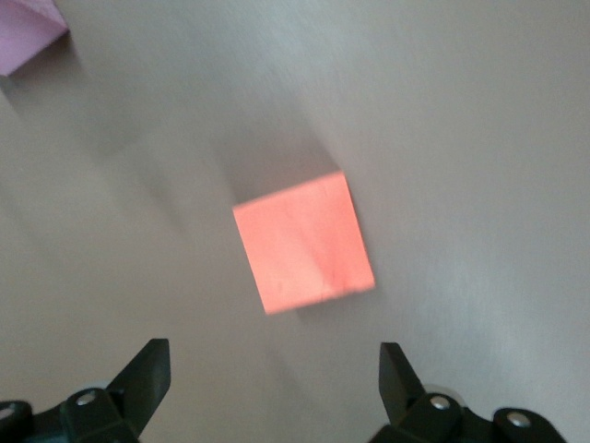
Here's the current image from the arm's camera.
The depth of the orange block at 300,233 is nineteen centimetres.
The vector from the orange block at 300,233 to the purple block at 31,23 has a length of twenty-two centimetres.
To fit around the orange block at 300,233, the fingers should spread six centimetres.
